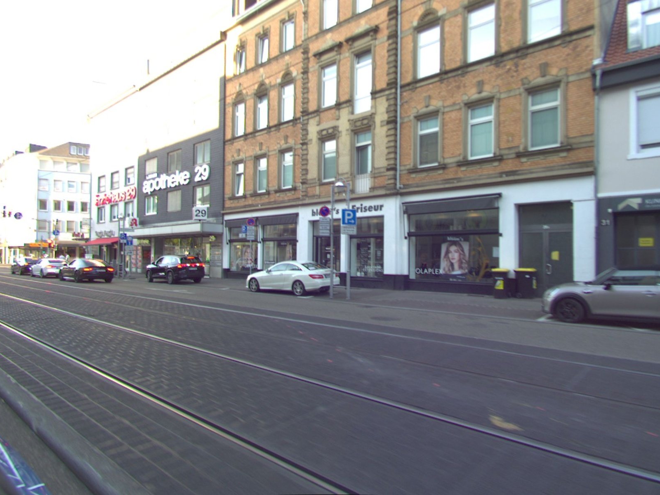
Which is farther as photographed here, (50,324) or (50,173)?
(50,173)

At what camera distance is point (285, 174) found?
23822 millimetres

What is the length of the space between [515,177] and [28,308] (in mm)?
16073

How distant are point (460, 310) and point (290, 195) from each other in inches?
512

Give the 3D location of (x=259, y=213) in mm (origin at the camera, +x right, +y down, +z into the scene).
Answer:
(-4293, -2023, 24994)

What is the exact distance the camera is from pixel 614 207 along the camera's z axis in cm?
1304

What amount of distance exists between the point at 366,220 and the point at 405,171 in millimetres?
3342

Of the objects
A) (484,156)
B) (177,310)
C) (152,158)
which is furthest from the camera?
(152,158)

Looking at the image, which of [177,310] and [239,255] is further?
[239,255]

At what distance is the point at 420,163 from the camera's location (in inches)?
708

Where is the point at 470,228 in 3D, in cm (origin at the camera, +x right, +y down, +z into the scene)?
(646, -86, 1899)

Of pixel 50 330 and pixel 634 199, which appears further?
pixel 634 199

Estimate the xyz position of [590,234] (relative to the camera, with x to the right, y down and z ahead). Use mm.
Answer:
(8558, -410, 13567)

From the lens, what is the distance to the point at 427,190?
680 inches

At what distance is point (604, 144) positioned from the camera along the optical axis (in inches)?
526

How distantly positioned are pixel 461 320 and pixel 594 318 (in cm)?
308

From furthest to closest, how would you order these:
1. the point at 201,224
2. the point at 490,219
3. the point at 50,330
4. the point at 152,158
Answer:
the point at 152,158 > the point at 201,224 > the point at 490,219 > the point at 50,330

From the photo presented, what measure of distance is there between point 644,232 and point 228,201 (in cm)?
2182

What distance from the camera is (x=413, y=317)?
1135 cm

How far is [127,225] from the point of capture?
113ft

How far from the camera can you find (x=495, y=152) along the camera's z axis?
15802 mm

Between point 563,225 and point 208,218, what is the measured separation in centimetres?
2174

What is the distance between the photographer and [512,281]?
15.0 metres
